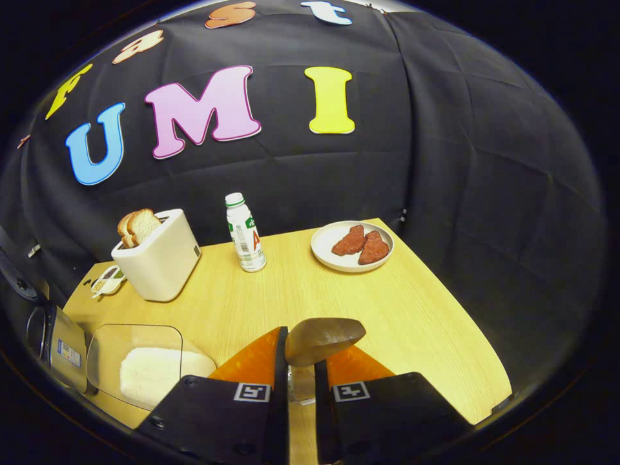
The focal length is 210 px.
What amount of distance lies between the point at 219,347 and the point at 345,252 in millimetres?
360

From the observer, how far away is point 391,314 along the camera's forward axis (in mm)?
317

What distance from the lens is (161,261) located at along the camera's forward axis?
1.172ft

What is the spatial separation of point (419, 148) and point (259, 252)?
0.741 meters

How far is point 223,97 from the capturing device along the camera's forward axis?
1.542 ft

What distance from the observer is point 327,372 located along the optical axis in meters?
0.078

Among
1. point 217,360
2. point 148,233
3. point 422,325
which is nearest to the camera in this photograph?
point 217,360

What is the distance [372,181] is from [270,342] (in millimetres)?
761

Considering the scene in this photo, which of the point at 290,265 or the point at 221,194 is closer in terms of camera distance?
the point at 290,265

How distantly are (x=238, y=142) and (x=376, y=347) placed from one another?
0.685 m

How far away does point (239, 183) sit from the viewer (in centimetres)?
62.8

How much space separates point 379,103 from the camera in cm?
60.3

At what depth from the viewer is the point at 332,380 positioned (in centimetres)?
7.2

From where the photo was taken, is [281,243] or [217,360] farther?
[281,243]

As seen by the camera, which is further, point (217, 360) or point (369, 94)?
point (369, 94)

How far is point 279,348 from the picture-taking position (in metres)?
0.103

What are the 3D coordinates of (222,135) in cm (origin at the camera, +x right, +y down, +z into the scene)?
(-26.7, -34.5, 53.8)

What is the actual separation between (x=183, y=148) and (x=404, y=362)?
31.60 inches

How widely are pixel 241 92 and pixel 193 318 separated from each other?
0.716 meters

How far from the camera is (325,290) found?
0.398m

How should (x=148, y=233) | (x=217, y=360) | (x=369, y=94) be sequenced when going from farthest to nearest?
1. (x=369, y=94)
2. (x=148, y=233)
3. (x=217, y=360)

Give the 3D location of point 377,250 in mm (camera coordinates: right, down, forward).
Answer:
(157, 47, 461)

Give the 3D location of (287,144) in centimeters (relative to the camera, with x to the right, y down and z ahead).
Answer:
(-6.8, -32.3, 61.0)
